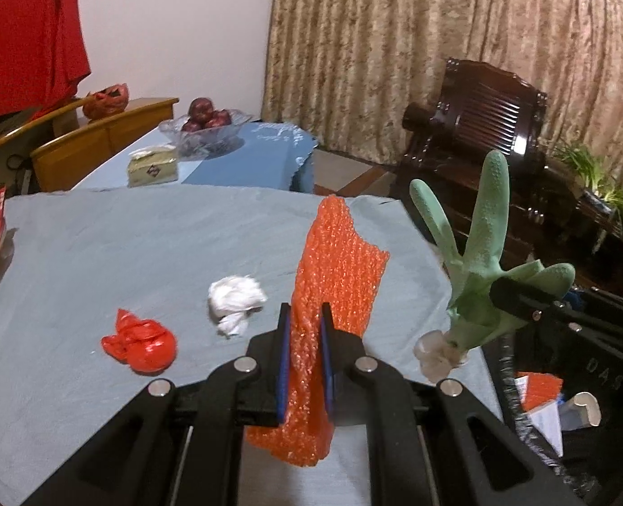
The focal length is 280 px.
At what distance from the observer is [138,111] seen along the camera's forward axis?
102.3 cm

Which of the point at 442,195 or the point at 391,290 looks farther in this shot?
the point at 442,195

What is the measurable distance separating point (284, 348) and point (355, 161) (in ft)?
7.197

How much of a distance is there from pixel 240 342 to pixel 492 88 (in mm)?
1889

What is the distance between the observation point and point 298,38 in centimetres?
181.0

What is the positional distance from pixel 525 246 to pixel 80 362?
1500 mm

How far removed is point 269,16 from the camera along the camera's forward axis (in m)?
1.785

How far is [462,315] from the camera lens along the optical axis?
0.162 m

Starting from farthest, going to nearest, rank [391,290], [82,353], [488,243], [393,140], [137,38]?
1. [393,140]
2. [137,38]
3. [391,290]
4. [82,353]
5. [488,243]

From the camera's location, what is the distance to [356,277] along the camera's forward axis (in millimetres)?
130

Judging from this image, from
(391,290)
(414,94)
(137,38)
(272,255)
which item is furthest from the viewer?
(414,94)

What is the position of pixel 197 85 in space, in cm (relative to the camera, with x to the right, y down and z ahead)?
(-82.9, -121.9, 162.8)

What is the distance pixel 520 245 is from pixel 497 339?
1079 mm

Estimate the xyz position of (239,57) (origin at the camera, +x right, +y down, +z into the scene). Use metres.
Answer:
(-0.581, -1.598, 1.802)

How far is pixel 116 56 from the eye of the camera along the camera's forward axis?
3.250 ft

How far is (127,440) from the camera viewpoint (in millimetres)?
43

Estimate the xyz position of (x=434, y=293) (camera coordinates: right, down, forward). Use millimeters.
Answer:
(159, 53, 330)

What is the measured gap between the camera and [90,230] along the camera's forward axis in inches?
15.19

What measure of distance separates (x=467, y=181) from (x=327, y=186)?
2.814 ft

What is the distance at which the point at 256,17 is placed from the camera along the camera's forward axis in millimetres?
1676

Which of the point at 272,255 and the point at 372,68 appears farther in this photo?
the point at 372,68

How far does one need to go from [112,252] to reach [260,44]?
7.903ft

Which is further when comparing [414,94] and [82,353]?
[414,94]
